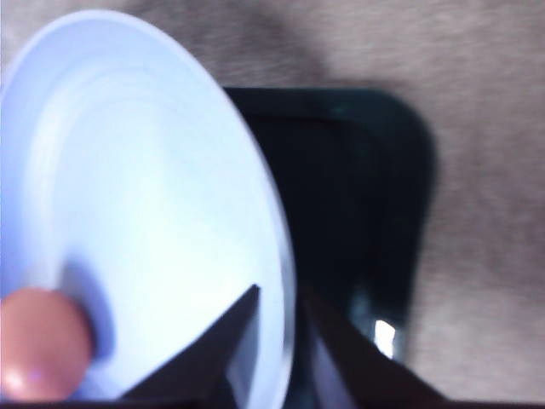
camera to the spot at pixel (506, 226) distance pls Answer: Roughly 4 inches.
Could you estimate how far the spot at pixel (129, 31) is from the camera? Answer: Roughly 5 inches.
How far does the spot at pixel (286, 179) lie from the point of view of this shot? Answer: Roughly 5 inches.
